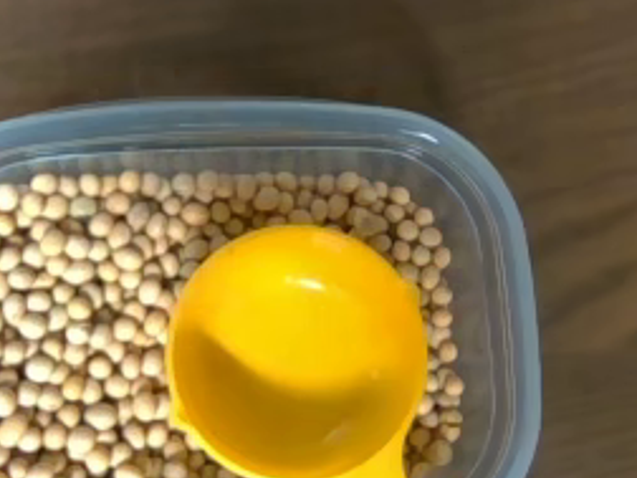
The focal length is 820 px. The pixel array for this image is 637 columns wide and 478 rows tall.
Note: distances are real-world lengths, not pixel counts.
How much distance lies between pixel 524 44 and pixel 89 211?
173 millimetres

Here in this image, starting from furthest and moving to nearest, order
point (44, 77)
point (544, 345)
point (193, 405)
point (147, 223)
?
point (544, 345), point (44, 77), point (147, 223), point (193, 405)

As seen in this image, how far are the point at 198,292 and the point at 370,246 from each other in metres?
0.055

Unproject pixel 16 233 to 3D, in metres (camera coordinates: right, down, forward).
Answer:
(-0.077, -0.001, 0.206)

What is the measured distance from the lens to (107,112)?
0.200 metres

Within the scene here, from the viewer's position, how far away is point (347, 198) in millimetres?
235

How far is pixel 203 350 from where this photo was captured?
20.5 cm

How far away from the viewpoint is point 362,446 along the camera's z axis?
20.1 centimetres

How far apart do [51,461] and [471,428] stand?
0.110 metres

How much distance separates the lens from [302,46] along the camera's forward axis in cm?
28.6

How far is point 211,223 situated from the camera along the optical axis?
0.740ft

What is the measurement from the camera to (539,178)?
0.980 feet

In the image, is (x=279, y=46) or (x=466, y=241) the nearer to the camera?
(x=466, y=241)

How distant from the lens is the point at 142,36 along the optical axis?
0.275 metres

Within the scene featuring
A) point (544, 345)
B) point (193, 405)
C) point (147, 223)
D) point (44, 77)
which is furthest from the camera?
point (544, 345)

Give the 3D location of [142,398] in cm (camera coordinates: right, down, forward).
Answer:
(-4.6, 4.2, 21.3)

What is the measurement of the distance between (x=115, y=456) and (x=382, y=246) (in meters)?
0.093

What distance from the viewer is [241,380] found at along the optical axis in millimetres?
206

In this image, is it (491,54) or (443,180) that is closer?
(443,180)

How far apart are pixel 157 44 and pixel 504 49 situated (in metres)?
0.124

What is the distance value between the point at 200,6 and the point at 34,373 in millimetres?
140

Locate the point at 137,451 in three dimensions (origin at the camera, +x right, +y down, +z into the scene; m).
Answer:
(-0.047, 0.056, 0.211)

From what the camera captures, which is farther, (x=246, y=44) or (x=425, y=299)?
(x=246, y=44)
